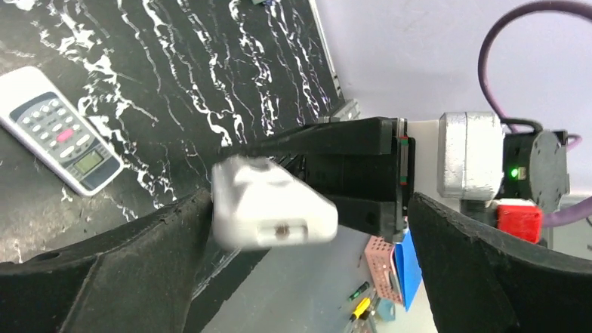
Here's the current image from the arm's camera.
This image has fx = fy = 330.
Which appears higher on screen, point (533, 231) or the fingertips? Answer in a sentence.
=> In the picture, the fingertips appear higher than point (533, 231).
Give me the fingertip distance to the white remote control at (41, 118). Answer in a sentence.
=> The gap from the gripper tips to the white remote control at (41, 118) is around 31.0 centimeters.
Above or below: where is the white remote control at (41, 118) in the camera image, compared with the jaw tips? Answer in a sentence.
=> In the camera image, the white remote control at (41, 118) is above the jaw tips.
